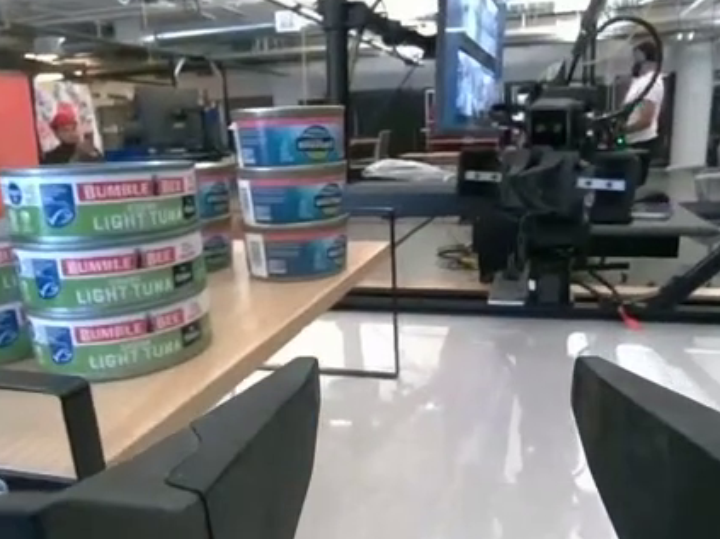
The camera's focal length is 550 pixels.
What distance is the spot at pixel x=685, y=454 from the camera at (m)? 0.068 m
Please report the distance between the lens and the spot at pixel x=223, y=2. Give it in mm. 4729 mm
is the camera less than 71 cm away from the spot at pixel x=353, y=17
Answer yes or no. no
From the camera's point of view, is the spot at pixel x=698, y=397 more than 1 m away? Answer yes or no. no
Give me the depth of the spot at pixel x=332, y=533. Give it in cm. 36.1 cm
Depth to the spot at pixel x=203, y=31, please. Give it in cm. 476.2 cm
